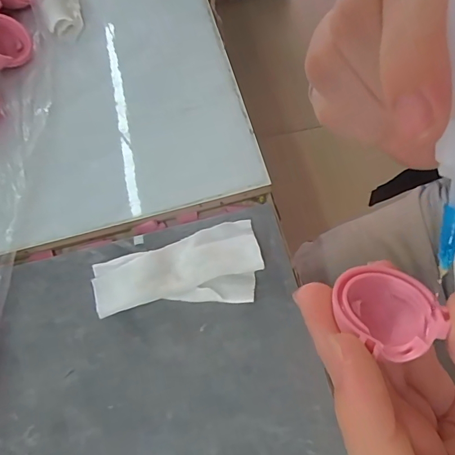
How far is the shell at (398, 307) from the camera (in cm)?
12.0
